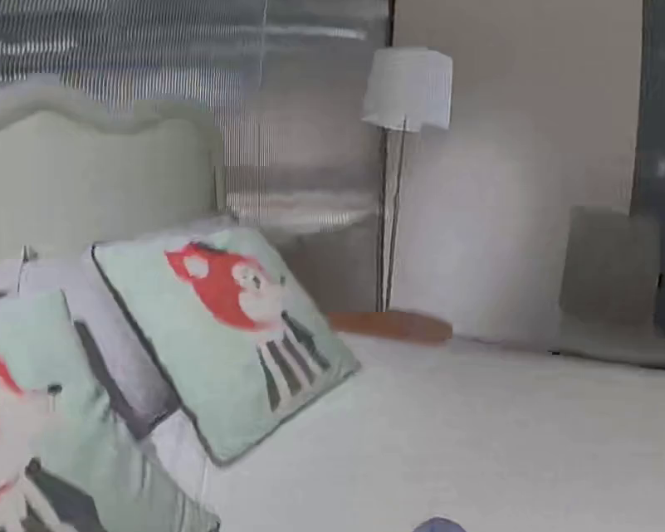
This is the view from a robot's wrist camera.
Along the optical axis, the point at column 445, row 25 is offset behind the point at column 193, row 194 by 1.2 metres.
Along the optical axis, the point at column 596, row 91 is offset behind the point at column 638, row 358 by 0.9 metres.
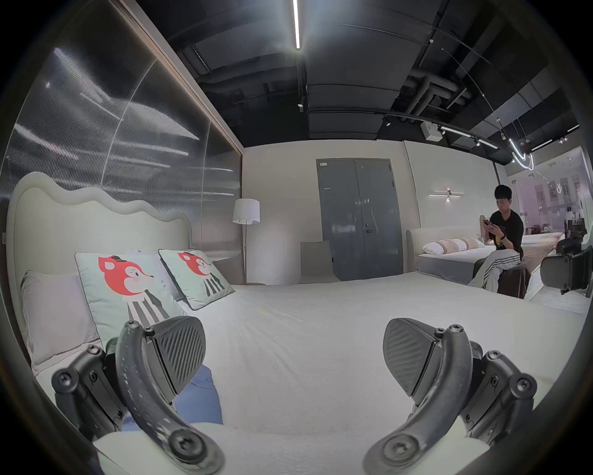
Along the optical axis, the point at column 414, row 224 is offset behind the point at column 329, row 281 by 1.1 metres.
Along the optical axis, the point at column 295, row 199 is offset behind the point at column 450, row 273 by 1.3 metres.
